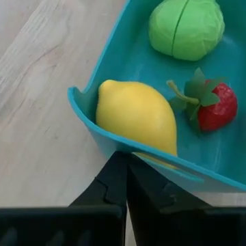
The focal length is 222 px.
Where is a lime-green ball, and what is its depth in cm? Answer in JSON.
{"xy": [186, 29], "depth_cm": 15.0}
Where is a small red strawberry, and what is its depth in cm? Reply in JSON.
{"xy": [217, 108], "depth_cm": 13.6}
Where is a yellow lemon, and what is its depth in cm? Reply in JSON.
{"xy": [136, 119], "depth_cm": 11.3}
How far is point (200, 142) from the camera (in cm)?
14.7
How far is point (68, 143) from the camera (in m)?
0.153
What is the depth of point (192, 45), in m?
0.155
